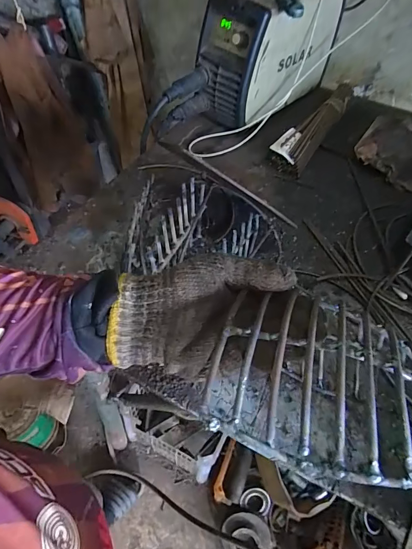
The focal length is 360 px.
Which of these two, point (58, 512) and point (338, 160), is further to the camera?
point (338, 160)

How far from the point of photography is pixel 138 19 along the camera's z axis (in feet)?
3.404

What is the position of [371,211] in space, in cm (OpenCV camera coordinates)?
(31.1, -11.7, 67.3)

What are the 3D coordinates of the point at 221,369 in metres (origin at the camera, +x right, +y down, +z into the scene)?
(0.012, 0.076, 0.285)

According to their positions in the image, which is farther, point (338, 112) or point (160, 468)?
point (160, 468)

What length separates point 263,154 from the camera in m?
0.746

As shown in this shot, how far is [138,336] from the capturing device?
282mm

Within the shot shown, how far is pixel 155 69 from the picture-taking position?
1155mm

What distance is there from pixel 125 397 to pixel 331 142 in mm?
693

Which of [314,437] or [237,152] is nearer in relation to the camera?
[314,437]

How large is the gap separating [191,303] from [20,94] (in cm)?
90.3

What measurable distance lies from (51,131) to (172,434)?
974 millimetres

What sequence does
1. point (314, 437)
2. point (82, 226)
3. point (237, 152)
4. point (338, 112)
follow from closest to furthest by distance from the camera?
point (314, 437)
point (82, 226)
point (237, 152)
point (338, 112)

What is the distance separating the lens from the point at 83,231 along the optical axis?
22.44 inches

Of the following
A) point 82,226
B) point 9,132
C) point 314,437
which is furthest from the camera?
point 9,132

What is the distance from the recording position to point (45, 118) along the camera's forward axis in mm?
1029

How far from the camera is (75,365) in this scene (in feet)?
0.891

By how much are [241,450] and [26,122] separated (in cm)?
114.7

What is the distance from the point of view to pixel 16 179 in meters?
1.181

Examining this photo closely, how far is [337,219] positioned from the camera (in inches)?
25.55

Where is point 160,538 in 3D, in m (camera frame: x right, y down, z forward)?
(-0.130, 0.761, 1.034)

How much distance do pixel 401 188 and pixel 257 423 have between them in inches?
22.34

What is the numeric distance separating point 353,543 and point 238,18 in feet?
4.168
